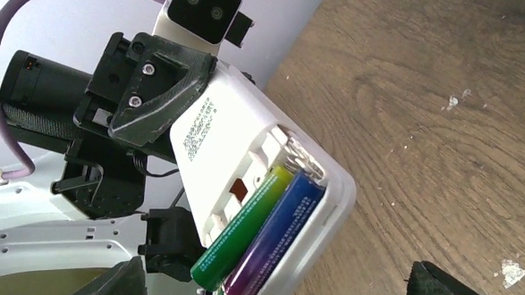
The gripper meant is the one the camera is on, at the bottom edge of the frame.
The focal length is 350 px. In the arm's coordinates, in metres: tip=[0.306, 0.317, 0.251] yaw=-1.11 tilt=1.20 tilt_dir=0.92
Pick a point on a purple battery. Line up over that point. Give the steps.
Purple battery: at (275, 241)
Where the gripper would land: (290, 282)
Gap right in the picture ≈ 0.002 m
Gap up in the picture ≈ 0.009 m
Picture right, in the arm's axes = (cos(yaw), sin(yaw)) = (cos(-1.11), sin(-1.11)) = (0.445, -0.896)
Picture up, in the arm's axes = (-sin(yaw), cos(yaw)) = (0.896, 0.445)
Move = gap right × picture right + gap up × picture up = 0.002 × (0.445, -0.896) + 0.009 × (0.896, 0.445) = (0.009, 0.002) m
New position = tip + move = (0.306, 0.317) + (0.009, 0.002) = (0.315, 0.319) m
Distance to move = √(0.009² + 0.002²) = 0.009 m
Lined up before moving (within 0.02 m)? 0.009 < 0.02, so yes
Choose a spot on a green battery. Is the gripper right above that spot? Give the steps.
Green battery: at (243, 225)
Where the gripper would land: (290, 282)
Gap right in the picture ≈ -0.007 m
Gap up in the picture ≈ 0.015 m
Picture right, in the arm's axes = (cos(yaw), sin(yaw)) = (cos(-1.11), sin(-1.11)) = (0.445, -0.896)
Picture up, in the arm's axes = (-sin(yaw), cos(yaw)) = (0.896, 0.445)
Move = gap right × picture right + gap up × picture up = -0.007 × (0.445, -0.896) + 0.015 × (0.896, 0.445) = (0.010, 0.013) m
New position = tip + move = (0.306, 0.317) + (0.010, 0.013) = (0.316, 0.330) m
Distance to move = √(0.010² + 0.013²) = 0.016 m
Lined up (within 0.02 m)? 0.016 < 0.02, so yes
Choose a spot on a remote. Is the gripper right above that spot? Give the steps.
Remote: at (224, 135)
Where the gripper would land: (290, 282)
Gap right in the picture ≈ -0.023 m
Gap up in the picture ≈ 0.055 m
Picture right, in the arm's axes = (cos(yaw), sin(yaw)) = (cos(-1.11), sin(-1.11)) = (0.445, -0.896)
Picture up, in the arm's axes = (-sin(yaw), cos(yaw)) = (0.896, 0.445)
Move = gap right × picture right + gap up × picture up = -0.023 × (0.445, -0.896) + 0.055 × (0.896, 0.445) = (0.039, 0.045) m
New position = tip + move = (0.306, 0.317) + (0.039, 0.045) = (0.345, 0.362) m
Distance to move = √(0.039² + 0.045²) = 0.060 m
Lined up (within 0.02 m)? 0.060 ≥ 0.02, so no
